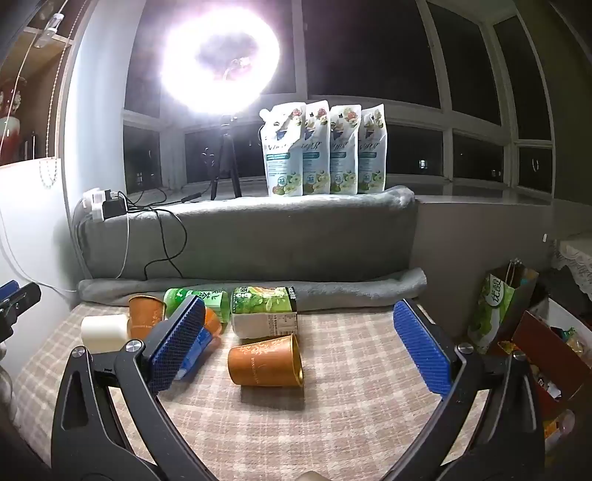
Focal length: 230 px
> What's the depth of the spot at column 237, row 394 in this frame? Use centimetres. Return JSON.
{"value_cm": 23.7}
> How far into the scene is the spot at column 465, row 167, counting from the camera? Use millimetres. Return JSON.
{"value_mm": 1176}
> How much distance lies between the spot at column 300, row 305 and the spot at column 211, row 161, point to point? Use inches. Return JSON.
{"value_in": 14.1}
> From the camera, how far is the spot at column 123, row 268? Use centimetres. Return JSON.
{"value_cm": 43.6}
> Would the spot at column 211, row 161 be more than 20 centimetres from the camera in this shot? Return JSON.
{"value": true}
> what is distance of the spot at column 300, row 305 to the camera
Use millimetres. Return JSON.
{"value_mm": 408}
